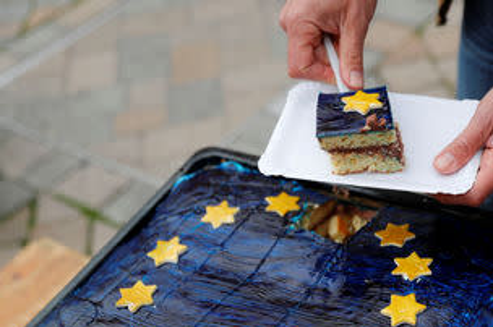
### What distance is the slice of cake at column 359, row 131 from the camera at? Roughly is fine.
77 centimetres.

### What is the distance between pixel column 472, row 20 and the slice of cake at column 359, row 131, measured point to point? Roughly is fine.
Around 26 centimetres.

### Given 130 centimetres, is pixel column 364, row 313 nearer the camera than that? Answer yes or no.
Yes.

